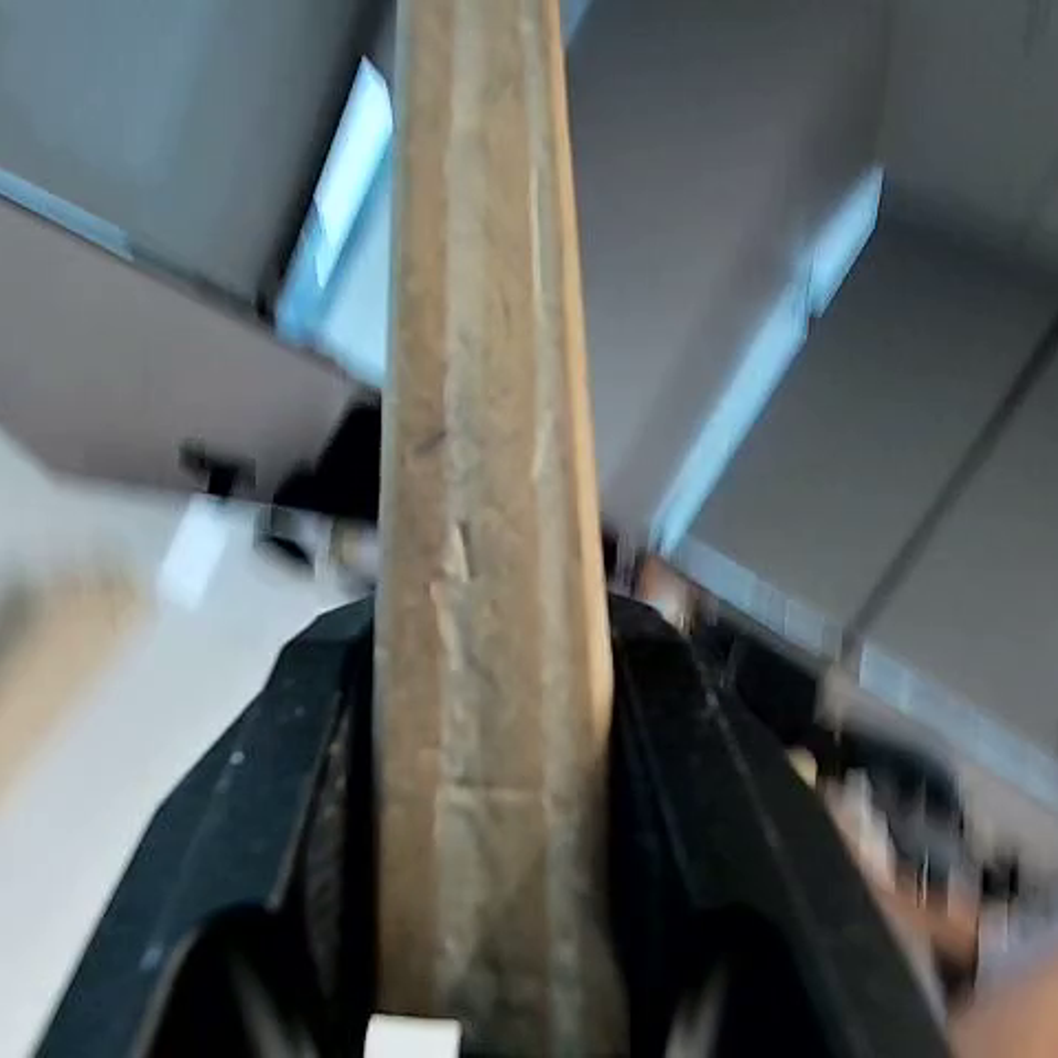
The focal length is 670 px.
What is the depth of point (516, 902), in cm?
6.2
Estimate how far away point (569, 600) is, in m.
0.069
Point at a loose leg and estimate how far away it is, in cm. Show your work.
Position in the image: (483, 333)
Endpoints: (382, 530), (598, 528)
Apparent span = sqrt((598 - 382)^2 + (530 - 528)^2) = 216 px
True span: about 2.3 cm
Distance from the camera = focal length * true span / apparent span = 670 * 2.3 / 216 = 7.1 cm
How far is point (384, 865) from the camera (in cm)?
6.3
